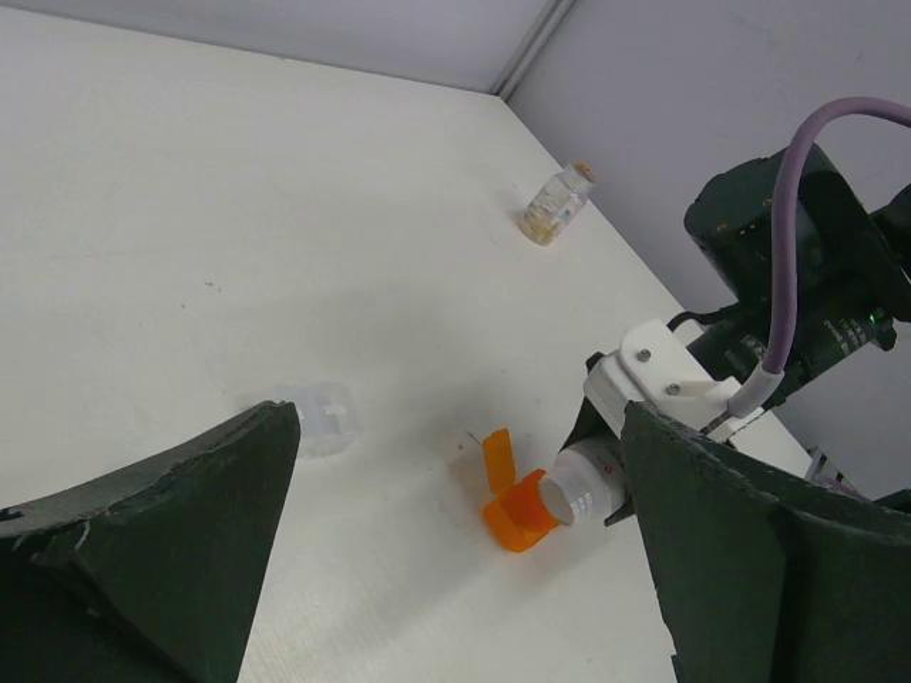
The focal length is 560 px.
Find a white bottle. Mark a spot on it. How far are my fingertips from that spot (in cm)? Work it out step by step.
Where the fingertips would meet: at (456, 414), depth ≈ 14.9 cm
White bottle: at (584, 487), depth ≈ 34.6 cm
Ahead = object depth − fingertip depth = 34.6 − 14.9 = 19.7 cm
Right of the fingertips ≈ 7.9 cm
Down from the fingertips ≈ 6.9 cm
Total distance = √(ahead² + right² + down²) = √(19.7² + 7.9² + 6.9²) = 22.3 cm
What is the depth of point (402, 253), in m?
0.509
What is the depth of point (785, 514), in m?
0.076
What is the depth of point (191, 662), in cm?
9.4
